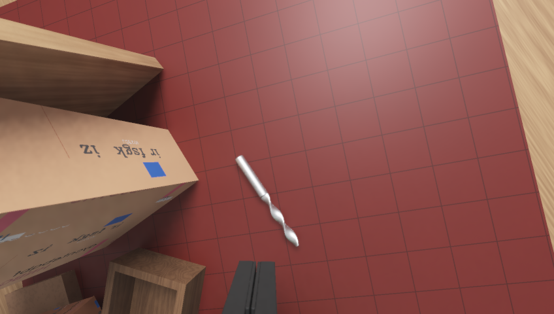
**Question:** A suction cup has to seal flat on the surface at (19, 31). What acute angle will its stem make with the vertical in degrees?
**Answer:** 90°

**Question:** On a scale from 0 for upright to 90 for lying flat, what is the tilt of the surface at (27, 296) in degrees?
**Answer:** 90°

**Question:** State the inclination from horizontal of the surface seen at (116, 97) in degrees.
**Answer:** 70°

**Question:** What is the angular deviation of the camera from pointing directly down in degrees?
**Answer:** 11°

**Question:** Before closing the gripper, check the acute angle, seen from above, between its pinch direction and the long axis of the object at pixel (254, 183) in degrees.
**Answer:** 53°

